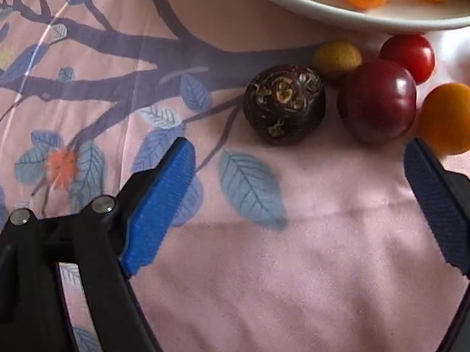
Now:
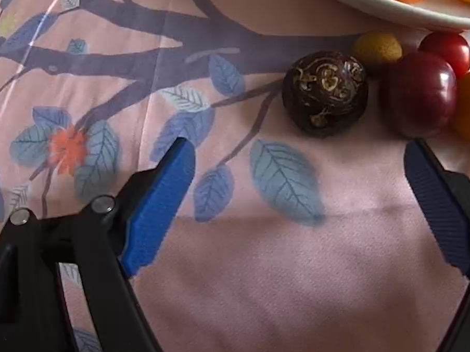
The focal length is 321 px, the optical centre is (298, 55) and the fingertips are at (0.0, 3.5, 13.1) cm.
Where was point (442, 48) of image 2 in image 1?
[402, 52]
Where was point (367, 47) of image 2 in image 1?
[324, 58]
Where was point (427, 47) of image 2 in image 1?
[385, 53]
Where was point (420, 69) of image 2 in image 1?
[375, 77]
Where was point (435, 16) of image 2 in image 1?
[392, 21]
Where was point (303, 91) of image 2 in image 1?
[259, 105]
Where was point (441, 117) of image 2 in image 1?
[399, 123]
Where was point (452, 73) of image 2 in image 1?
[410, 79]
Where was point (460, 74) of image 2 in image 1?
[420, 79]
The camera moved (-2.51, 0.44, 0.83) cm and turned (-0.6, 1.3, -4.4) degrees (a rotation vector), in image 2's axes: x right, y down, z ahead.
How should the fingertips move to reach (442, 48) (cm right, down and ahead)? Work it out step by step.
In image 1: (402, 52)
Lens distortion: too large to triangulate
Estimated depth ≈ 15.7 cm
Right of the camera ≈ 7.6 cm
Down from the camera ≈ -0.4 cm
Offset = (right, down, depth) − fingertips = (7.6, -0.4, 15.7) − (0.0, 3.5, 13.1) = (7.6, -3.9, 2.6) cm
Would closing now pinch that exact spot? no
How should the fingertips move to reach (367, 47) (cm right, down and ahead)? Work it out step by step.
In image 1: (324, 58)
Lens distortion: small
Without the rotation = (324, 58) rotated by (0.6, -1.3, 4.4) degrees = (317, 56)
Parallax in x = 317 − 367 = -50 px
Pixels from centre = 317 − 298 = 19 px
Depth = (focal length × move right − pixels from centre × move ahead) / parallax = (321 × (-2.51) − 19 × 0.83) / (-50) = (-805.71 − 15.77) / (-50) = -821.48 / (-50) = 16.4 cm
Right of the camera = (x − centre x) × depth / focal length = (367 − 298) × 16.4 / 321 = 3.5 cm
Down from the camera = (y − centre y) × depth / focal length = (47 − 55) × 16.4 / 321 = -0.4 cm
Offset = (right, down, depth) − fingertips = (3.5, -0.4, 16.4) − (0.0, 3.5, 13.1) = (3.5, -3.9, 3.3) cm
Would closing now pinch that exact spot? no
